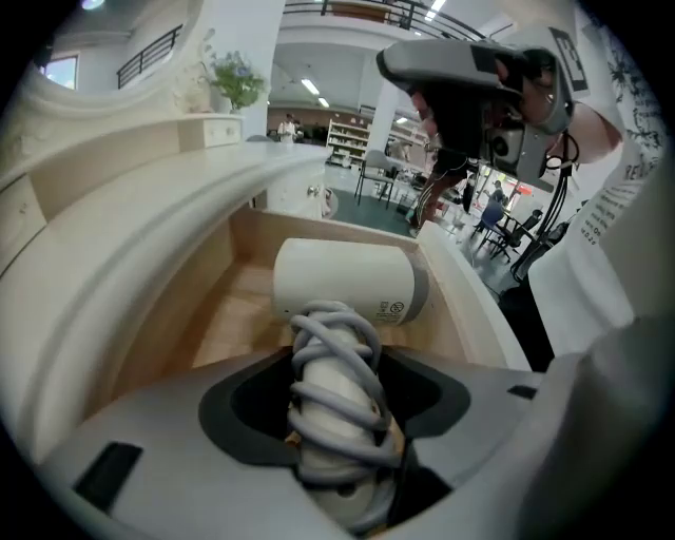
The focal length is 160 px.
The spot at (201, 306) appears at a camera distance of 6.0in.
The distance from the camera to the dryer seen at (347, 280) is 3.7in.
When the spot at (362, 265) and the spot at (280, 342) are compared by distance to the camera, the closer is the spot at (362, 265).
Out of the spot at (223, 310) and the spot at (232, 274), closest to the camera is the spot at (223, 310).
